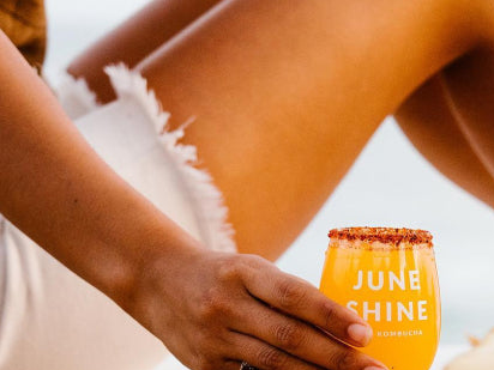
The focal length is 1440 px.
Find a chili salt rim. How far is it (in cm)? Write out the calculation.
Position in the image: (383, 235)
Endpoints: (329, 232), (433, 237)
Size in the image = sqrt((433 - 329)^2 + (237 - 232)^2) = 104 px
Real size ≈ 6.8 cm
Distance = focal length * real size / size in the image = 1440 * 6.8 / 104 = 94.2 cm
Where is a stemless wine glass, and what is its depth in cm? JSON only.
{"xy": [389, 295], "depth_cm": 93.3}
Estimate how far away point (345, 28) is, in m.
1.126
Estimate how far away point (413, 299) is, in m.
0.938
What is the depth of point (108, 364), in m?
1.162
